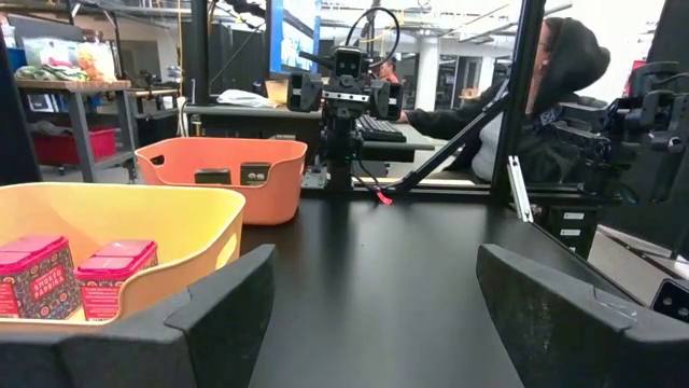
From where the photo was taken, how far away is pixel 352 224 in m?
0.618

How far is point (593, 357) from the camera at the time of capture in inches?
2.50

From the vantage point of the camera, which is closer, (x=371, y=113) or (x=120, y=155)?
(x=371, y=113)

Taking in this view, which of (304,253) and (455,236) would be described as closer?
(304,253)

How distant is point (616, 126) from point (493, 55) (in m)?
4.134

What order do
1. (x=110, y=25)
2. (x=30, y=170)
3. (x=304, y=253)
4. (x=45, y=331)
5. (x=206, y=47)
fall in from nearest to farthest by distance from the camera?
(x=45, y=331) → (x=304, y=253) → (x=206, y=47) → (x=30, y=170) → (x=110, y=25)

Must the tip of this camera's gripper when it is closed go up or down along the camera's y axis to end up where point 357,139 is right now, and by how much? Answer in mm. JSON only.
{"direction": "up", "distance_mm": 143}

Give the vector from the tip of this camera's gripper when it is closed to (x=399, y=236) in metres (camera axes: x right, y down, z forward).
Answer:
(0.077, 0.045, 0.472)

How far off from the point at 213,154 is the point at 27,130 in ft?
7.425

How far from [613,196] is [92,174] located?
10.800ft

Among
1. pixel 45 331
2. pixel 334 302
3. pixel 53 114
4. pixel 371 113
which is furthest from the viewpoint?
pixel 53 114

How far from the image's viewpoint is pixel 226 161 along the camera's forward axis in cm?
71.2

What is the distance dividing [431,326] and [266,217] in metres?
0.330

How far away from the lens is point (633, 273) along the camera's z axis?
7.093ft

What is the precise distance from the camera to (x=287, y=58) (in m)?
1.224

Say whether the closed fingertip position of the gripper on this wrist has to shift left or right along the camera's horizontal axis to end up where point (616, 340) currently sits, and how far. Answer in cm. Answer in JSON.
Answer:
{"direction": "right", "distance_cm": 3.5}

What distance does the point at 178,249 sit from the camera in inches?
16.29

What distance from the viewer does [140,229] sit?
407 mm

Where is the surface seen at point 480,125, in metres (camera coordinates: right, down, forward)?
(0.283, -0.153, 0.739)

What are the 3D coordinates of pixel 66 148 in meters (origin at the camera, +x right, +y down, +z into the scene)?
(-2.239, -0.394, 2.747)

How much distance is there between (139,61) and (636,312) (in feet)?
18.578

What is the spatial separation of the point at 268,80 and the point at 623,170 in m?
1.026

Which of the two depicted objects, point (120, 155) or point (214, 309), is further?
point (120, 155)

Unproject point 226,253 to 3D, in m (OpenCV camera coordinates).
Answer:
(-0.116, 0.054, 0.333)

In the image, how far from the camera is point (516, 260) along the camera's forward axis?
9.1 cm

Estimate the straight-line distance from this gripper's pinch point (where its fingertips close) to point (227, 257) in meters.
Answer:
0.263

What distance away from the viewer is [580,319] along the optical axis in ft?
0.216
